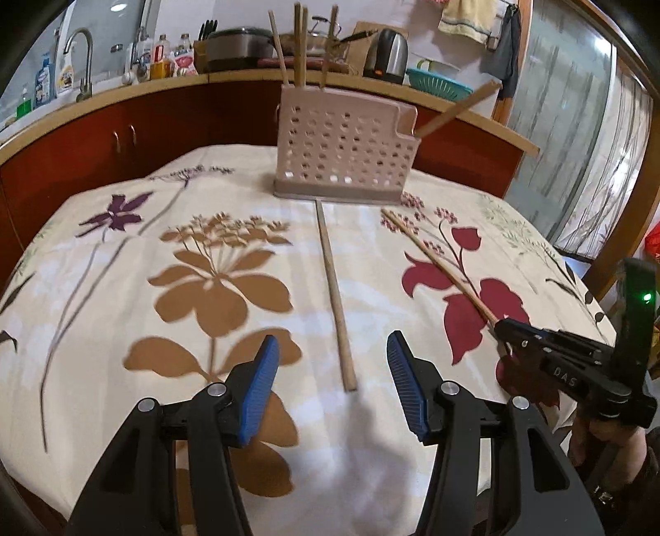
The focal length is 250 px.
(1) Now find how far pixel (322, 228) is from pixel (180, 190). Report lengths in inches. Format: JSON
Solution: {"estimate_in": 8.6}
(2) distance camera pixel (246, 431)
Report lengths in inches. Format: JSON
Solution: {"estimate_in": 2.5}
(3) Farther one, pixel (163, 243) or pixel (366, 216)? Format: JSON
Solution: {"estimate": "pixel (366, 216)"}
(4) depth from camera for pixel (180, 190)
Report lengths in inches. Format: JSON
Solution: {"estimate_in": 11.8}
